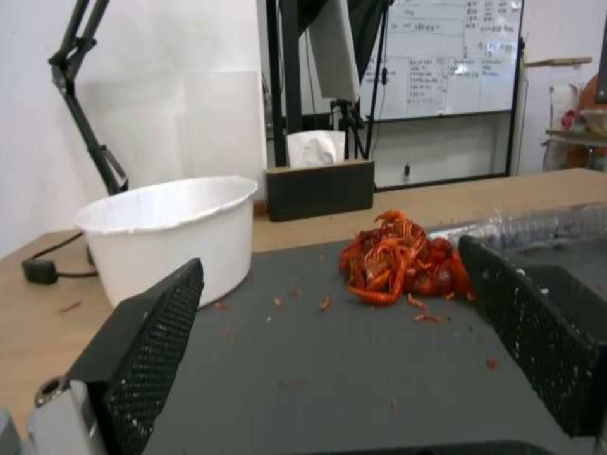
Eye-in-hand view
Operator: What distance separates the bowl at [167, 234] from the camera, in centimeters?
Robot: Approx. 31.2 cm
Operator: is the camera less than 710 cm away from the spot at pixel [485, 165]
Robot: Yes
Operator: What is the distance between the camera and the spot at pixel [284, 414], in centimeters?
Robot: Approx. 23.6 cm
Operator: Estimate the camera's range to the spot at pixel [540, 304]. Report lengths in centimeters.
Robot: Approx. 7.9 cm
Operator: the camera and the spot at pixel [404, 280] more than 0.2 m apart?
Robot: Yes
